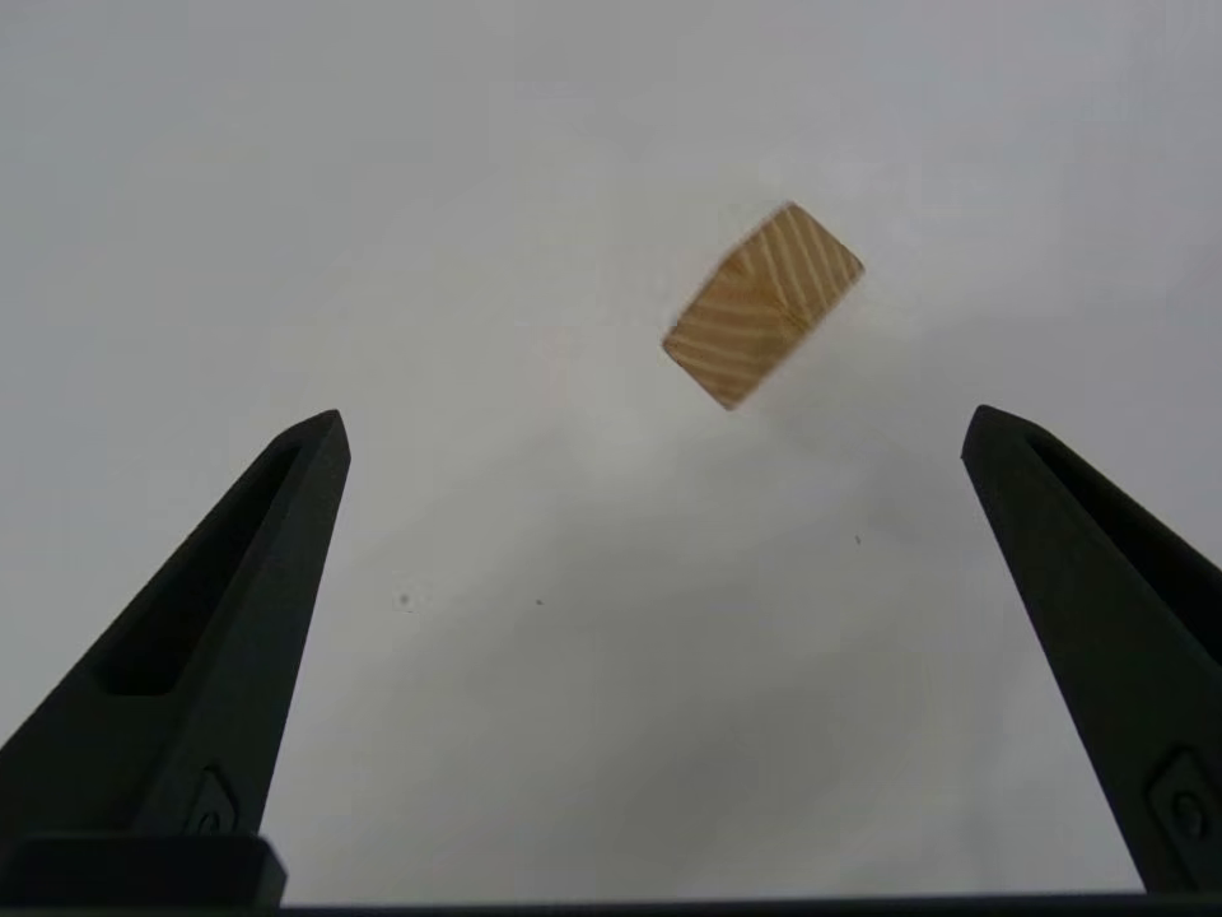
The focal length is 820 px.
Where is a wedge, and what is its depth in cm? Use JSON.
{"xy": [764, 306], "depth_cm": 18.8}
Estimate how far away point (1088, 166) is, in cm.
19.7
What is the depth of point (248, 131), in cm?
22.4
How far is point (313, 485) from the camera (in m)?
0.109
